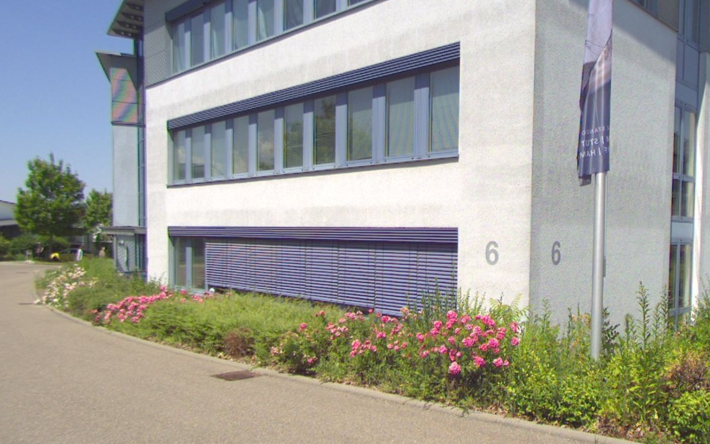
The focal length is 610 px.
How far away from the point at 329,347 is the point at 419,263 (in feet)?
13.3

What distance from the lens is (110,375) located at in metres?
8.09

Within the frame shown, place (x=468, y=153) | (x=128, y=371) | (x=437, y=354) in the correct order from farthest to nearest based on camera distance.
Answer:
(x=468, y=153)
(x=128, y=371)
(x=437, y=354)

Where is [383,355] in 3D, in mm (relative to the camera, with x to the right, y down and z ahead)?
(349, 1512, 7165)

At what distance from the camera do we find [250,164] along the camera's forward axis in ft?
55.5

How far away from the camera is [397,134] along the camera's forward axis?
41.3ft

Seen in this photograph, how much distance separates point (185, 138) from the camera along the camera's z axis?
778 inches

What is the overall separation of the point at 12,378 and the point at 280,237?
26.5 ft

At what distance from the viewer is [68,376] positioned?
804 cm

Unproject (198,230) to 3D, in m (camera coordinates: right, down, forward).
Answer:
(-4.49, 0.28, 18.86)

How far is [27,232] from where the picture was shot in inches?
2638

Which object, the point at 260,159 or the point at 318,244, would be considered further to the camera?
the point at 260,159

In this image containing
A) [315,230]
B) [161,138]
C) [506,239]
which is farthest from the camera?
[161,138]

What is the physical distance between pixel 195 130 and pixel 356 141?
7.38 m

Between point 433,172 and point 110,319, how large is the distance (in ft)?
23.3

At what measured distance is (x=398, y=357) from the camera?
6.85 meters

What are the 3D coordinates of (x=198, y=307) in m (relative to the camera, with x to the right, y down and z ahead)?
(-2.70, 1.46, 11.18)

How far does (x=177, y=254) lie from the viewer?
20631 mm

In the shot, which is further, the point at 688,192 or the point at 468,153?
the point at 688,192

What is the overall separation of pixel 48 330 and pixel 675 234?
44.9ft

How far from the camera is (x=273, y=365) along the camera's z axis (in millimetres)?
8424

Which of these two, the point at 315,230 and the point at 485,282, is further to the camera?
the point at 315,230

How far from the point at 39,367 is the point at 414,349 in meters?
5.24
